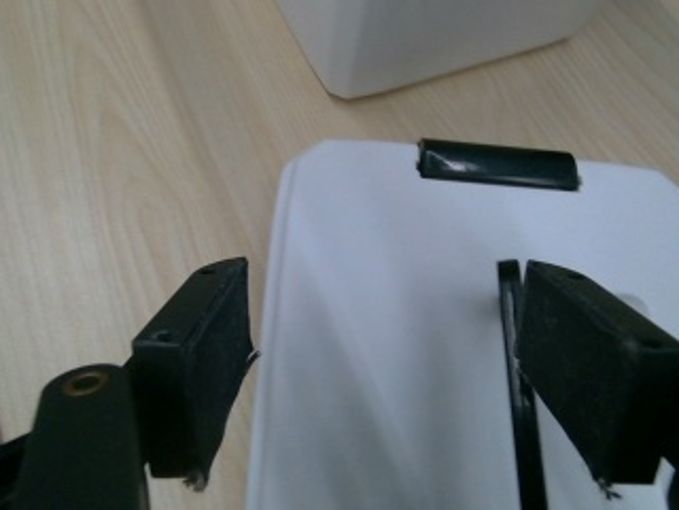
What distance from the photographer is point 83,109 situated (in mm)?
215

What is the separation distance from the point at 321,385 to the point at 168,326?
0.092 meters

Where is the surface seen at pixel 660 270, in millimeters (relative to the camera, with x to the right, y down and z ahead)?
(130, 6, 185)

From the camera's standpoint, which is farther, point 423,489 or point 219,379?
point 423,489

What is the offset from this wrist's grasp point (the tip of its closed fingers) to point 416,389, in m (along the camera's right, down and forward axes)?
(0.018, 0.040, 0.047)

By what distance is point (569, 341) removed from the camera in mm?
84

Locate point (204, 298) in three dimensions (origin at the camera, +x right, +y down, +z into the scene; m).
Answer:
(-0.025, 0.008, 0.084)

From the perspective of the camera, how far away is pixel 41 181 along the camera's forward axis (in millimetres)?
200

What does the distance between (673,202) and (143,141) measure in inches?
9.35

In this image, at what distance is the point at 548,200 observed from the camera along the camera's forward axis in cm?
19.2

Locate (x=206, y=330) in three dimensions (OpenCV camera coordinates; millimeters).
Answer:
(-22, 13, 77)

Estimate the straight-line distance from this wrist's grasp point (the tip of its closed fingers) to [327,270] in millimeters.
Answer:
60

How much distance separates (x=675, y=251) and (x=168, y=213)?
21.5 cm

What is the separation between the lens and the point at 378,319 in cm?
16.7

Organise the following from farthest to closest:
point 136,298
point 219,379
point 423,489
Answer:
point 136,298 > point 423,489 > point 219,379

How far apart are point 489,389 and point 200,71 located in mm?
197

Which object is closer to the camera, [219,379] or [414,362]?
[219,379]

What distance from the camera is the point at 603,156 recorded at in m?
0.240

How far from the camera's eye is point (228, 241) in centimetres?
20.0

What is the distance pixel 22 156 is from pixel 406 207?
0.171 meters

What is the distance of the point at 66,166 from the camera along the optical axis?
0.669 ft

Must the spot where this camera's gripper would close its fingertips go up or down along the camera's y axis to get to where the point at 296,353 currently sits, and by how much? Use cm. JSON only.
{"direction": "down", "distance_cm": 2.8}

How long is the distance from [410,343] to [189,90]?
16.1cm

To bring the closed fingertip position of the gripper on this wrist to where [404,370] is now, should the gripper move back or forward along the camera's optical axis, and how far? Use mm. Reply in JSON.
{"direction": "forward", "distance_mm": 49}

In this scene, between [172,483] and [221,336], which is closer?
[221,336]

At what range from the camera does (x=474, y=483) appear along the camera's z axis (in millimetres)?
151

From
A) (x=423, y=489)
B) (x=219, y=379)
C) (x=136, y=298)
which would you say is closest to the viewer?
(x=219, y=379)
